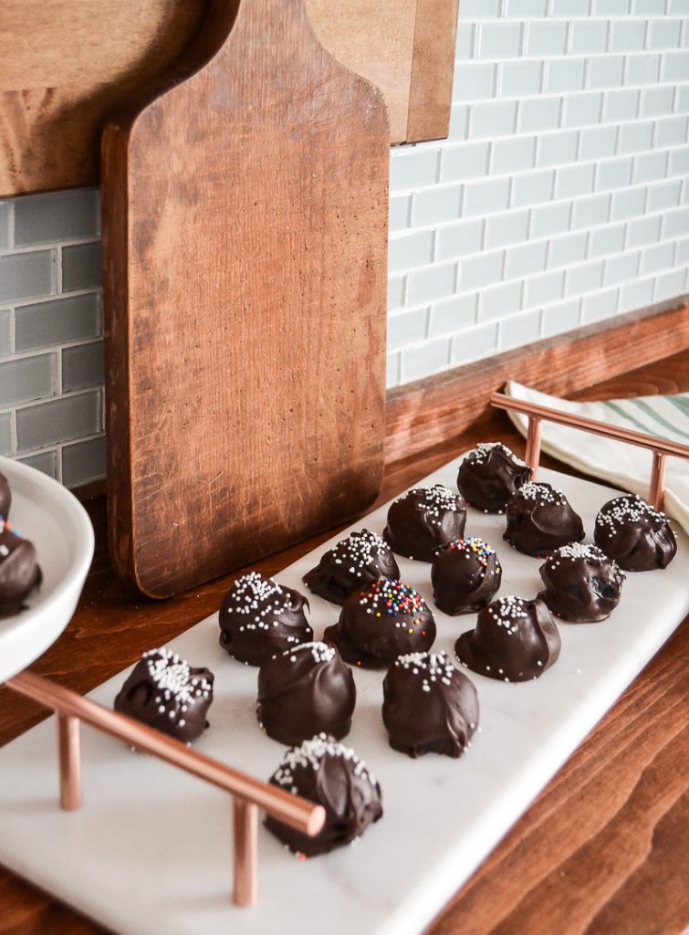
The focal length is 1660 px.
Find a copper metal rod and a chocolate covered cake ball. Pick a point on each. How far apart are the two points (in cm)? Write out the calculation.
Copper metal rod: at (171, 752), depth ≈ 58.6 cm
Chocolate covered cake ball: at (329, 791), depth ≈ 61.6 cm
Offset in the image plane ≈ 5.9 cm
Depth offset = 61.6 − 58.6 = 3.0 cm
Straight-line distance = √(offset in the image plane² + depth offset²) = √(5.9² + 3.0²) = 6.6 cm
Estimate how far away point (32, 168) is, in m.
0.719
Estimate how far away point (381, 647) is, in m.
0.725
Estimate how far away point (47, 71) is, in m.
0.708
